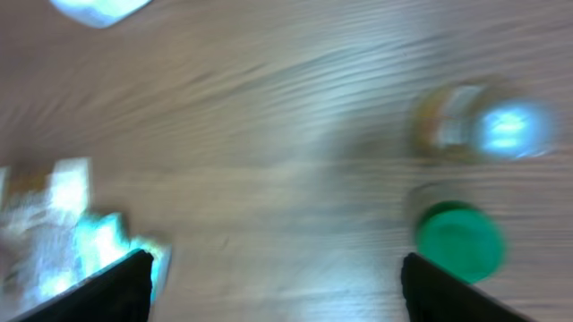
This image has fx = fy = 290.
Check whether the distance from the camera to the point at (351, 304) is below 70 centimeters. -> yes
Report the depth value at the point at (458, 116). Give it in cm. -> around 29.2 centimeters
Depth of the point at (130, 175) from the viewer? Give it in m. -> around 0.407 meters
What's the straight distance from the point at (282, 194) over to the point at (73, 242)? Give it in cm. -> around 32.9 centimeters
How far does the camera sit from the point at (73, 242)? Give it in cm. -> around 42.8 centimeters
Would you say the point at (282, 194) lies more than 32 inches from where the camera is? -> no
